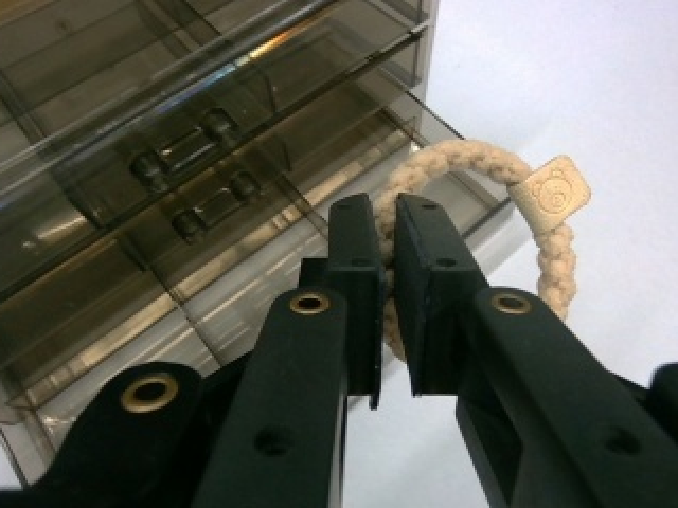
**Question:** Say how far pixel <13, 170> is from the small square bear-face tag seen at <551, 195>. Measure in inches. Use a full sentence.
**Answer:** Measured in 3D, the distance from pixel <13, 170> to the small square bear-face tag seen at <551, 195> is 5.4 in.

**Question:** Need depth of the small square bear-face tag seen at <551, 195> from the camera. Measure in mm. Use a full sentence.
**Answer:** The small square bear-face tag seen at <551, 195> appears at a camera distance of 104 mm.

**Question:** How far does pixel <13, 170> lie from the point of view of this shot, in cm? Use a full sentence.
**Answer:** The camera is separated from pixel <13, 170> by 12.5 cm.

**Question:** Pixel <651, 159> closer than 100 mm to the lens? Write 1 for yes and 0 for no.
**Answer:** 0

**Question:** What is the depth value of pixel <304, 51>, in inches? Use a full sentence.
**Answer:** From where the picture was taken, pixel <304, 51> is about 6.2 in away.

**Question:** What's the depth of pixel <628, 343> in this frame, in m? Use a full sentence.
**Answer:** The camera sees pixel <628, 343> at a depth of 0.195 m.

